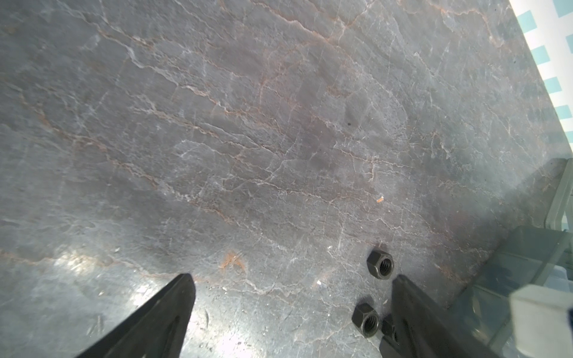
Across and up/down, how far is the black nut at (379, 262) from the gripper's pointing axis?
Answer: You'd move 7.9 cm to the right and 5.6 cm down.
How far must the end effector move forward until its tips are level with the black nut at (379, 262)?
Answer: 6.1 cm forward.
